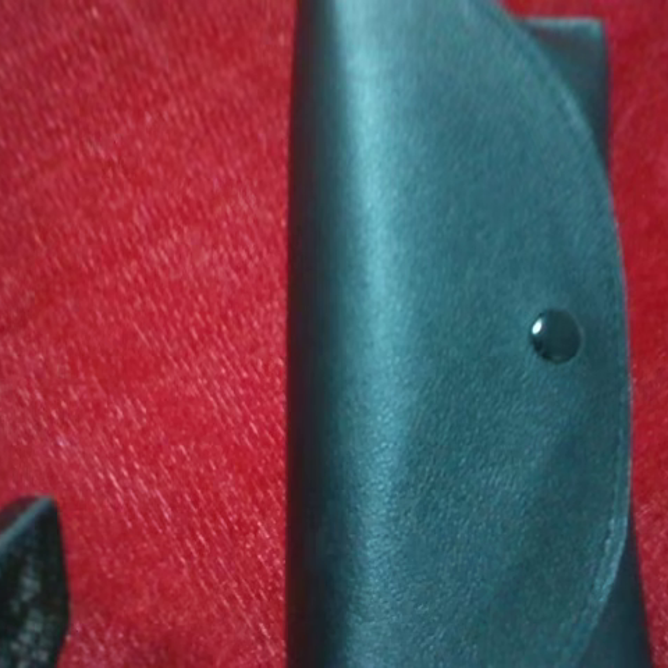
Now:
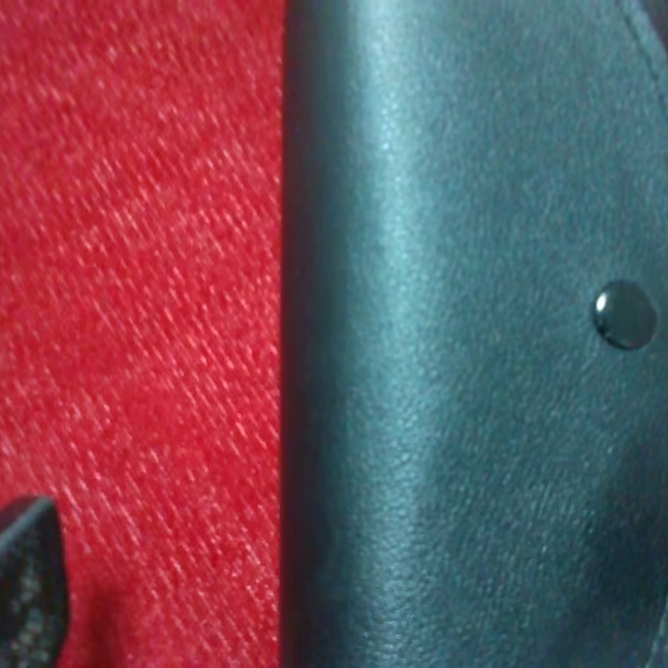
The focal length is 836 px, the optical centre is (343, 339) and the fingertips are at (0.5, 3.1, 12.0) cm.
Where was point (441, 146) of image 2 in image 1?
[413, 205]
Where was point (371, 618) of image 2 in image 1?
[357, 567]
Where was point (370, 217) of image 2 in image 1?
[357, 261]
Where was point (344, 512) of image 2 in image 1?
[335, 488]
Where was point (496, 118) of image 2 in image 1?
[455, 184]
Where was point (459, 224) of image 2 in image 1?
[426, 265]
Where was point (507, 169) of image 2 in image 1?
[464, 222]
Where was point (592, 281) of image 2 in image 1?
[530, 309]
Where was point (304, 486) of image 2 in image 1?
[304, 470]
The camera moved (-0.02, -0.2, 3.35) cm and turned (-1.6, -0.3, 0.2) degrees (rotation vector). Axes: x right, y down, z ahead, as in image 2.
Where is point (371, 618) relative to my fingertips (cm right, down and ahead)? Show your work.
In image 1: (357, 567)
Lens distortion: small
Without the rotation = (357, 567) rotated by (1.6, 0.3, -0.2) degrees = (362, 542)
Disparity in y = 542 - 618 = -76 px
Pixels from centre = 542 - 339 = 203 px
Depth = (focal length * move down - pixels from centre * move ahead) / disparity = (836 * (-0.2) - 203 * 3.35) / (-76) = (-167.2 - 680.05) / (-76) = -847.25 / (-76) = 11.1 cm
Right of the camera = (x - centre x) * depth / focal length = (371 - 343) * 11.1 / 836 = 0.4 cm
Down from the camera = (y - centre y) * depth / focal length = (618 - 339) * 11.1 / 836 = 3.7 cm
Offset = (right, down, depth) - fingertips = (0.4, 3.7, 11.1) - (0.5, 3.1, 12.0) = (-0.1, 0.6, -0.9) cm
Would closing now pinch that exact spot? yes
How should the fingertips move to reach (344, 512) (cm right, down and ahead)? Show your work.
In image 1: (335, 488)
Lens distortion: small
Without the rotation = (335, 488) rotated by (1.6, 0.3, -0.2) degrees = (340, 464)
Disparity in y = 464 - 512 = -48 px
Pixels from centre = 464 - 339 = 125 px
Depth = (focal length * move down - pixels from centre * move ahead) / disparity = (836 * (-0.2) - 125 * 3.35) / (-48) = (-167.2 - 418.75) / (-48) = -585.95 / (-48) = 12.2 cm
Right of the camera = (x - centre x) * depth / focal length = (344 - 343) * 12.2 / 836 = 0.0 cm
Down from the camera = (y - centre y) * depth / focal length = (512 - 339) * 12.2 / 836 = 2.5 cm
Offset = (right, down, depth) - fingertips = (0.0, 2.5, 12.2) - (0.5, 3.1, 12.0) = (-0.5, -0.6, 0.2) cm
Would closing now pinch that exact spot? yes
